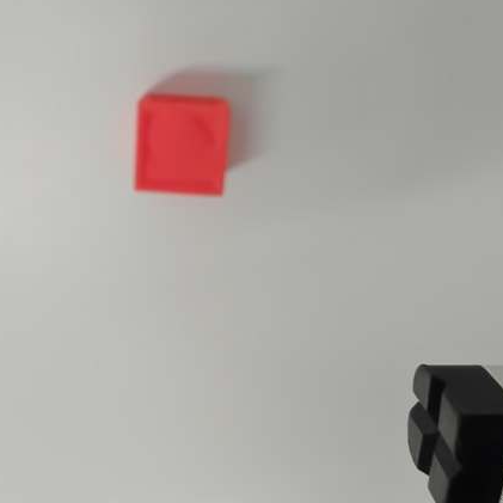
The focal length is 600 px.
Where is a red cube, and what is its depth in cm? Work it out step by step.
Pixel: (182, 153)
Edge pixels: (138, 141), (227, 147)
Apparent size = √((227 - 138)² + (147 - 141)²) = 89 px
Real size ≈ 5.3 cm
Depth = focal length × real size / apparent size = 600 × 5.3 / 89 = 35.7 cm
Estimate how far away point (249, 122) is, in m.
0.404
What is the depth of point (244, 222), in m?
0.423
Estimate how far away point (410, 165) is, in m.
0.412
